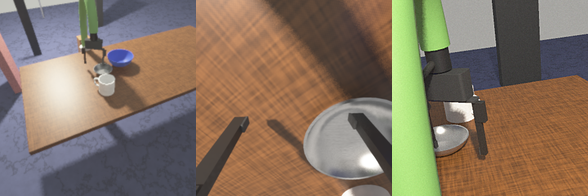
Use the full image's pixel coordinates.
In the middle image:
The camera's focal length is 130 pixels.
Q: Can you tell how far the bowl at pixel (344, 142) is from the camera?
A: 190mm
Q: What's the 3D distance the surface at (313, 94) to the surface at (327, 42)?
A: 60mm
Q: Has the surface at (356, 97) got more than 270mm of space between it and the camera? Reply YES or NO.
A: NO
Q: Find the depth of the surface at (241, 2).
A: 126mm
